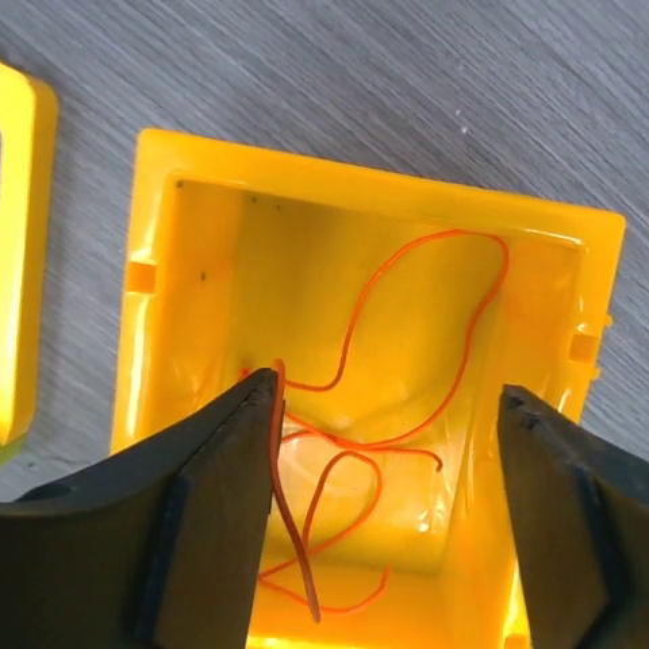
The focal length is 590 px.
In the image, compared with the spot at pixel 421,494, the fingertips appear higher.
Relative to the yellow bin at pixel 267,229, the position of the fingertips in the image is lower.
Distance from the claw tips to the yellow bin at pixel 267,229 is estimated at 94 millimeters.
